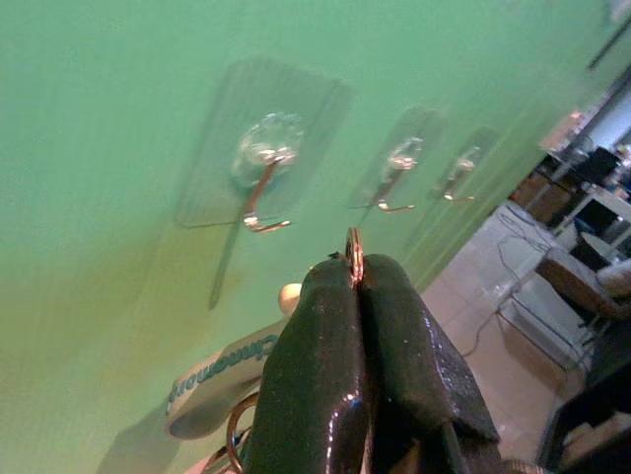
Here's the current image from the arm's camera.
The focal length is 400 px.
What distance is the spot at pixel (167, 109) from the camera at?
9.6 cm.
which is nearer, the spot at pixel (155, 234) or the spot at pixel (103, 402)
The spot at pixel (155, 234).
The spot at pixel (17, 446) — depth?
14.5 cm.
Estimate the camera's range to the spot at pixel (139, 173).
10.2 cm.
